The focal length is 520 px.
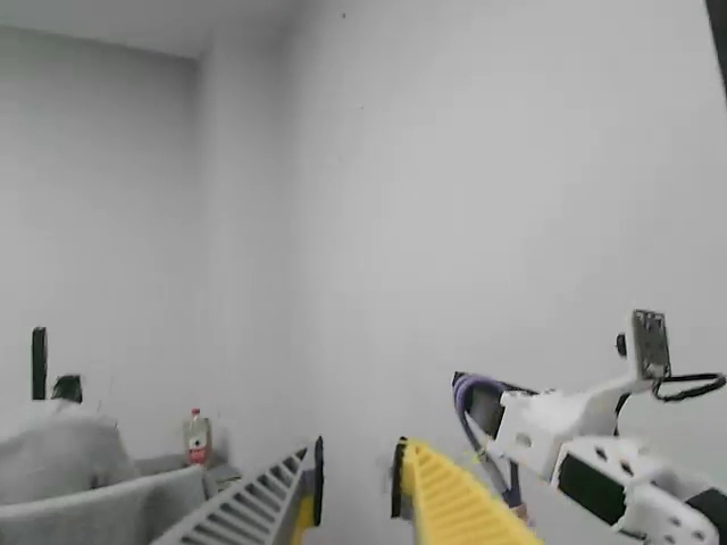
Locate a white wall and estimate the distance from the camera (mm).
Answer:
(511, 169), 1147 mm

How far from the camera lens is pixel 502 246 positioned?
1176mm

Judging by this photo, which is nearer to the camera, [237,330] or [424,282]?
[424,282]

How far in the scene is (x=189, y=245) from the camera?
7.234ft

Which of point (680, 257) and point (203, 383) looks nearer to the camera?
point (680, 257)

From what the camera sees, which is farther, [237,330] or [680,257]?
[237,330]

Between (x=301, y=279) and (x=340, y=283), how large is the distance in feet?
1.05

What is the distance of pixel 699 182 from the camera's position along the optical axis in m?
0.80

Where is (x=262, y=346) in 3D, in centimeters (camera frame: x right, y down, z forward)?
(-35.3, 31.6, 206.3)

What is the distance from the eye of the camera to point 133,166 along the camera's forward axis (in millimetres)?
2179

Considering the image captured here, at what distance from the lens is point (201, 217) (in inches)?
88.05

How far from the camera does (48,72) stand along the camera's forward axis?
2.14 m

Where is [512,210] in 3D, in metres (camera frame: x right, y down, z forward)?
(0.358, -0.127, 1.146)

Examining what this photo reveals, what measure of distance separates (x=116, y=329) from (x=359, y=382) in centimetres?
103.4

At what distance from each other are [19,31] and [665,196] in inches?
95.69

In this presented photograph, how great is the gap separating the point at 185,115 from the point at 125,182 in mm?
400

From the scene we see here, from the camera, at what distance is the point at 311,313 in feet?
6.72

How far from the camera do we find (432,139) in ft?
4.53
